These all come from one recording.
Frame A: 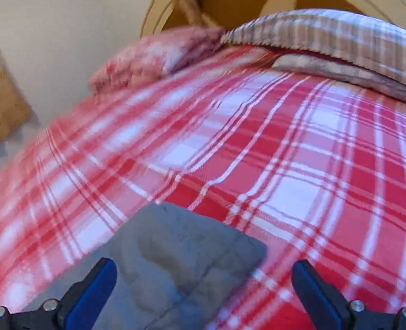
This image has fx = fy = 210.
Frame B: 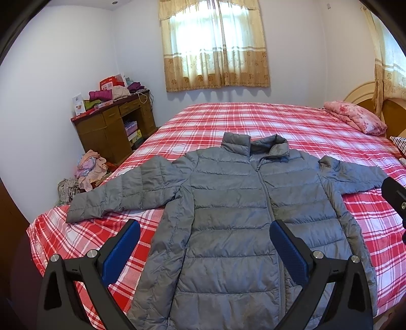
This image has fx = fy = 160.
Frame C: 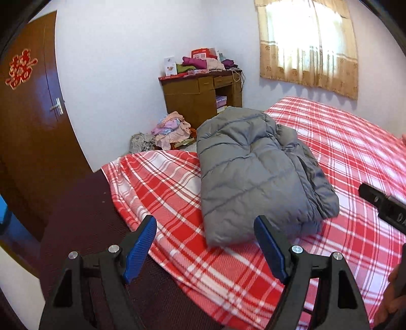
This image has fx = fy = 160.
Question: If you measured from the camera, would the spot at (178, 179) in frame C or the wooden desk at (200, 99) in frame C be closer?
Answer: spot at (178, 179) in frame C

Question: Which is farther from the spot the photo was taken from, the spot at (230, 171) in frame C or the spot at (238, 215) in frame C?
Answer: spot at (230, 171) in frame C

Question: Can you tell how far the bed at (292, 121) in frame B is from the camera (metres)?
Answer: 0.813

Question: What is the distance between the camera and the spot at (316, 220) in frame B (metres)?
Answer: 0.258

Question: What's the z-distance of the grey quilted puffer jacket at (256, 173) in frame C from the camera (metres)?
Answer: 0.223

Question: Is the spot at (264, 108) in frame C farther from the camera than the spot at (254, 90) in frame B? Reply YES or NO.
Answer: YES

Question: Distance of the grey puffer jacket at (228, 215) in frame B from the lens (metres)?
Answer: 0.309

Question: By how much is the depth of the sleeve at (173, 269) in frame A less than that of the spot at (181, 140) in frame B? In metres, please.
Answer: 0.533

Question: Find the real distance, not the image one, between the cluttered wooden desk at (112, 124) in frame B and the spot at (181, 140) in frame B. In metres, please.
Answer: 1.276

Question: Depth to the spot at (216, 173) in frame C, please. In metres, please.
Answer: 0.250

